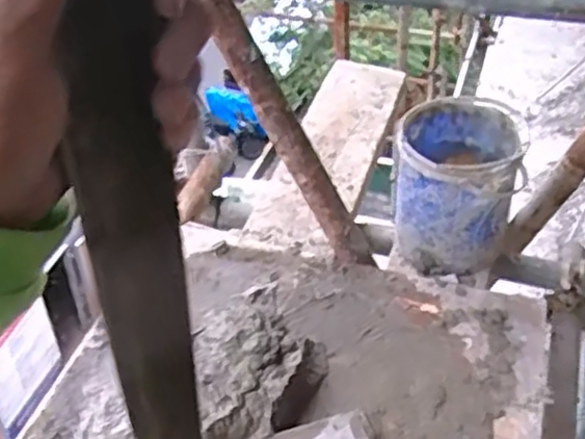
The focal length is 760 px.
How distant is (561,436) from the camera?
1.022 m

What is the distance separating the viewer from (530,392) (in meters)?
0.929

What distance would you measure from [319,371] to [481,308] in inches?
9.75

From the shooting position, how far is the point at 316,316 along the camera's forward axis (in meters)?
1.036

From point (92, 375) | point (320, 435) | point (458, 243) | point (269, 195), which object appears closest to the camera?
point (320, 435)

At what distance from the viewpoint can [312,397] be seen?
935 millimetres

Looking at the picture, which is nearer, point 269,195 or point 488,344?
point 488,344

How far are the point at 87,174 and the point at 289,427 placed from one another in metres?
0.668

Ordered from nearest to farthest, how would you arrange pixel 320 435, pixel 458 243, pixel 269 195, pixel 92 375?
1. pixel 320 435
2. pixel 92 375
3. pixel 458 243
4. pixel 269 195

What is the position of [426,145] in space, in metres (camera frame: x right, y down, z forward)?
(0.202, -0.112, 1.135)

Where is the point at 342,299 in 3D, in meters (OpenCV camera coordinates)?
(0.070, 0.111, 1.063)

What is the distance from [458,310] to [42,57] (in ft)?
2.926

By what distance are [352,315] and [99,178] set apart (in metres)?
0.781

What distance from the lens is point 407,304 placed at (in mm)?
1051

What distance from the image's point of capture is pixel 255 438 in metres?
0.866

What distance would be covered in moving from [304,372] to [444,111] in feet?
1.438

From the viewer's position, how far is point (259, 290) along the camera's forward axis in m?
1.067

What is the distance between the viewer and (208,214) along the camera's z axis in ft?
4.260

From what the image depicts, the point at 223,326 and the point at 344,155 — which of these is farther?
the point at 344,155

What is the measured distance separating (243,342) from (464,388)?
0.925 feet

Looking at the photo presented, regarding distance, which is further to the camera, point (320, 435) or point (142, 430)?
point (320, 435)

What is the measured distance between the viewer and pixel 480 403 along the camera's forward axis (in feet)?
3.034

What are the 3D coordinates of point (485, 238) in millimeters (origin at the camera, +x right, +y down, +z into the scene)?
(272, 27, 1060)
